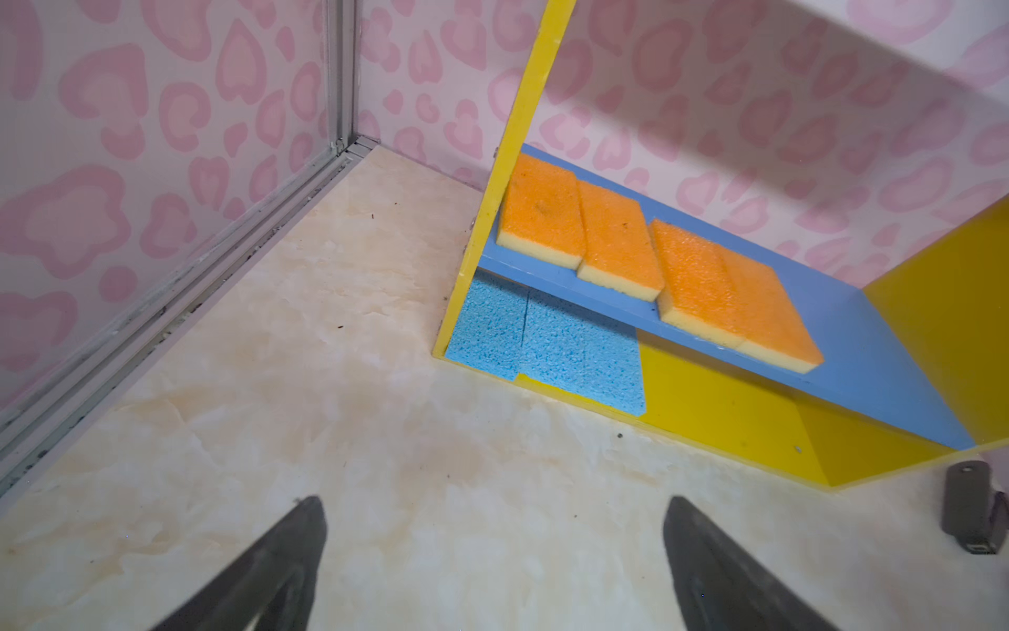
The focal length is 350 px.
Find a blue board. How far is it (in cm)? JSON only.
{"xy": [867, 377], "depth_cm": 33.6}
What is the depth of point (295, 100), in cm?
47.2
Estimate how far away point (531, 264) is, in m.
0.279
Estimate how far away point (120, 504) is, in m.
0.232
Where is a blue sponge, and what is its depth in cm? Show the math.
Position in the image: (579, 349)
Edge pixels: (524, 330), (641, 373)
Size in pixels = sqrt((641 - 524)**2 + (373 - 330)**2) = 125 px
True size ~ 14.8 cm
Depth = focal length * true size / size in pixels = 350 * 14.8 / 125 = 41.4 cm
